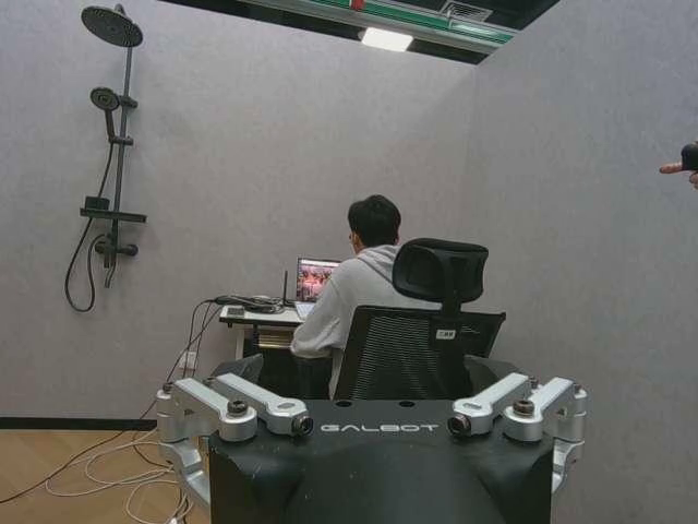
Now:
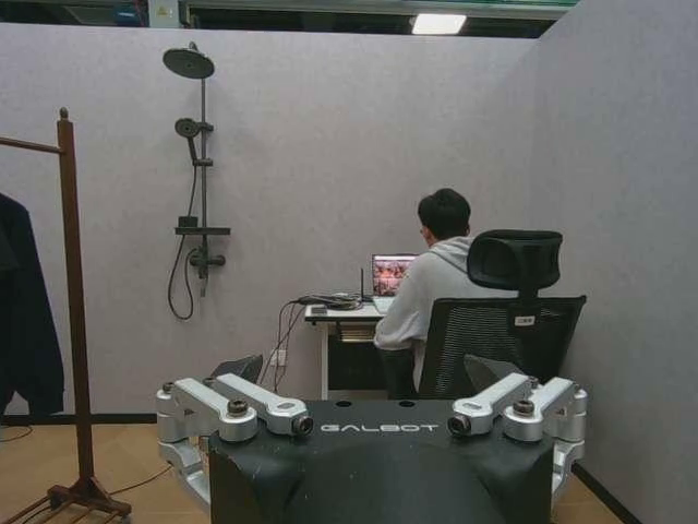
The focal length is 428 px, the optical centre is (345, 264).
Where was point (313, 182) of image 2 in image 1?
[243, 177]
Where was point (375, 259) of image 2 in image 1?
[301, 262]
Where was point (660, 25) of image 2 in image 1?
[584, 66]
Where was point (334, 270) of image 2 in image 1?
[257, 270]
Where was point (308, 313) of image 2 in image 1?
[223, 314]
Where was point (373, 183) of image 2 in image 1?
[306, 185]
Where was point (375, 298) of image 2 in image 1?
[297, 303]
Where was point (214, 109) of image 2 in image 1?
[139, 84]
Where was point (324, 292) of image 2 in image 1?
[244, 293]
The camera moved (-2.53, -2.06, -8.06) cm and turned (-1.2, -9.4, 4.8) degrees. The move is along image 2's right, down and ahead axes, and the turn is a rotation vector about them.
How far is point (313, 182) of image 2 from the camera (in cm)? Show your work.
Same point in image 1: (243, 177)
Lens distortion: small
Corrected for the turn = (243, 177) rotated by (1.2, 9.4, -4.8) degrees = (308, 176)
Parallax in y = 176 - 182 = -6 px, too small to triangulate
Estimated depth ≈ 234.8 cm
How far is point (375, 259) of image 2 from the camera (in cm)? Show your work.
Same point in image 1: (301, 262)
Lens distortion: small
Corrected for the turn = (301, 262) rotated by (1.2, 9.4, -4.8) degrees = (371, 254)
Parallax in y = 254 - 259 = -5 px, too small to triangulate
Estimated depth ≈ 222.3 cm
